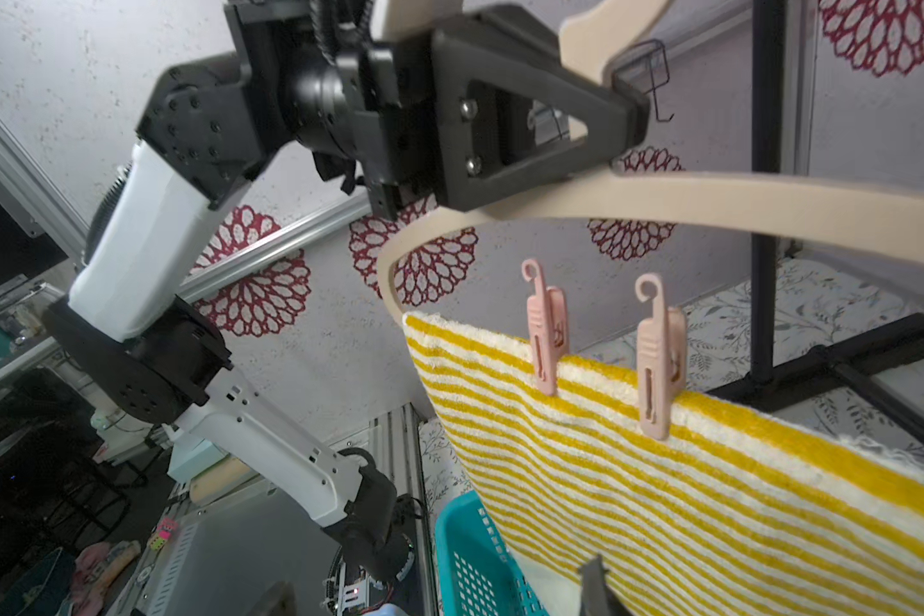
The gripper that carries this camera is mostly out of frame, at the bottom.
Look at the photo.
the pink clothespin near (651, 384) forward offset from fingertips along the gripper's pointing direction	9.9 cm
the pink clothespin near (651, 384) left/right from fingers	8.9 cm right
